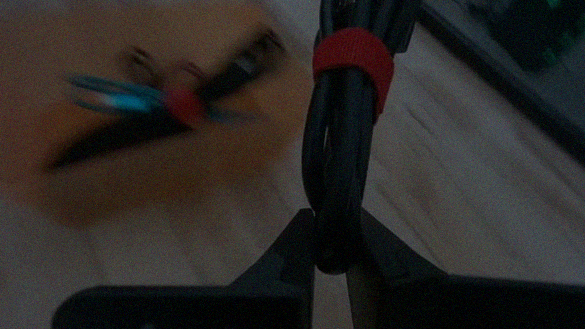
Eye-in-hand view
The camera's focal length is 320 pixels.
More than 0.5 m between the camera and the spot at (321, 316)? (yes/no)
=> no
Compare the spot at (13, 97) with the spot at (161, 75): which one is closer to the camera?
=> spot at (13, 97)
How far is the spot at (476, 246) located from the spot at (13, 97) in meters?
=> 0.359
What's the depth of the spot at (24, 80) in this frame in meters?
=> 0.218
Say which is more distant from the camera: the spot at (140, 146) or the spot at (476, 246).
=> spot at (476, 246)
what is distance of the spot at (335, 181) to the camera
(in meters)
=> 0.085
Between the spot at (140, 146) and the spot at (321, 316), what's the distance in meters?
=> 0.155
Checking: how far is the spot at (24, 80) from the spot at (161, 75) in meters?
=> 0.092
